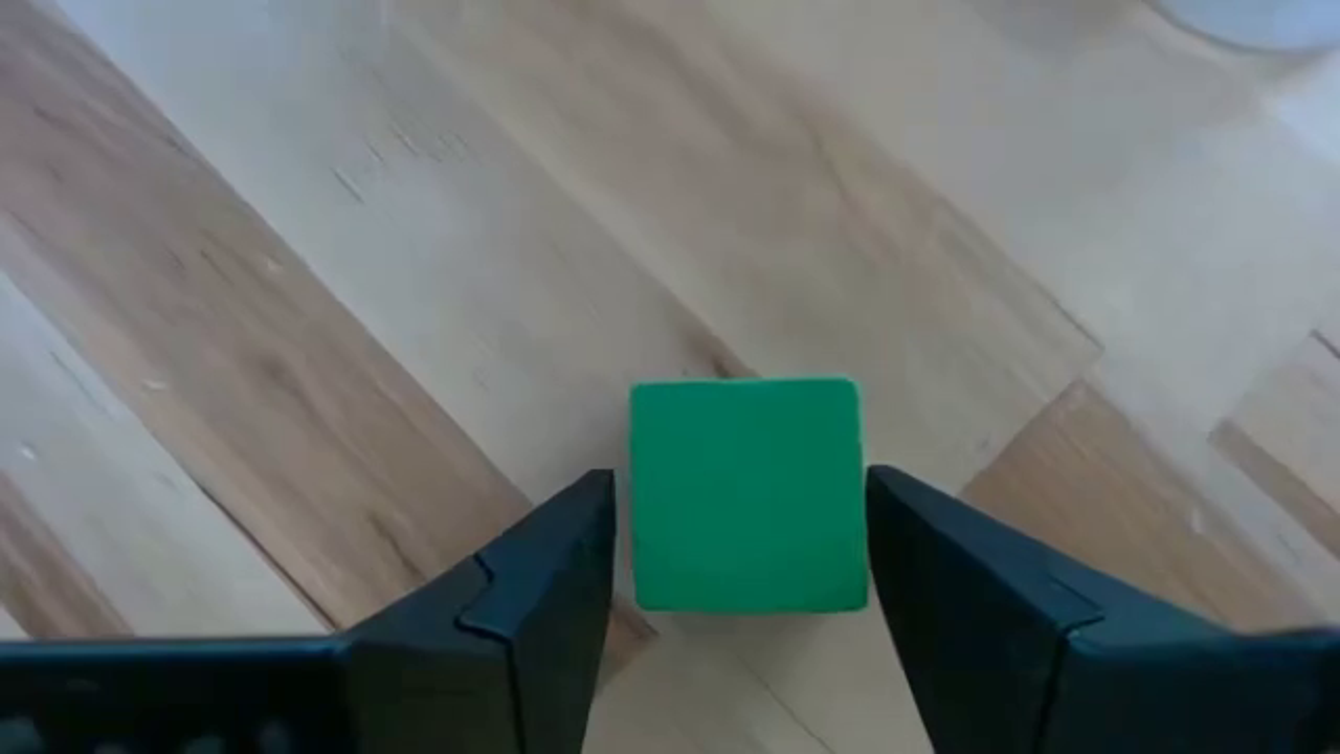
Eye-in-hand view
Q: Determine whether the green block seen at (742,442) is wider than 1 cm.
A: Yes.
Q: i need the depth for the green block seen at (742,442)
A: Roughly 96 mm.
